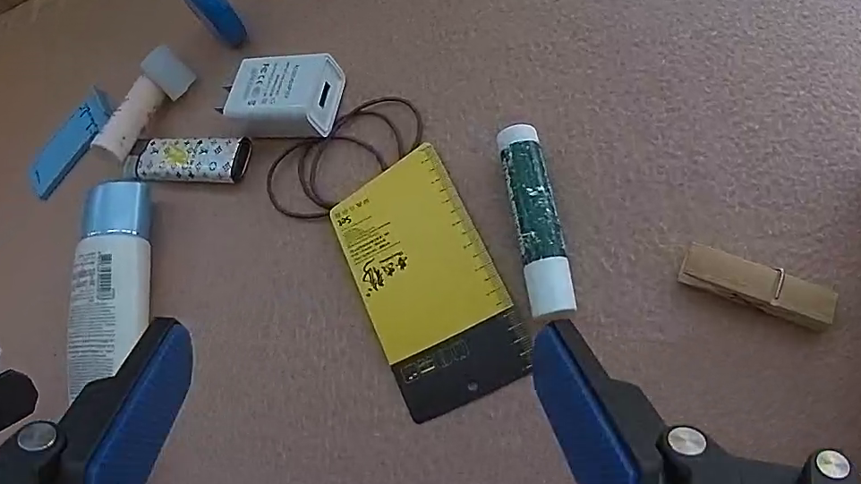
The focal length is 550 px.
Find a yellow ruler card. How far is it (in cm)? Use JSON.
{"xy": [434, 292], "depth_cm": 19.7}
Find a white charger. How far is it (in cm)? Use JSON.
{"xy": [279, 95], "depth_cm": 23.8}
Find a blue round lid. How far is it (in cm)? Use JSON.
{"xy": [205, 2], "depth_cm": 26.3}
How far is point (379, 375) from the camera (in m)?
0.20
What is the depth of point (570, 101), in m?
0.21
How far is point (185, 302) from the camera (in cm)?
24.3
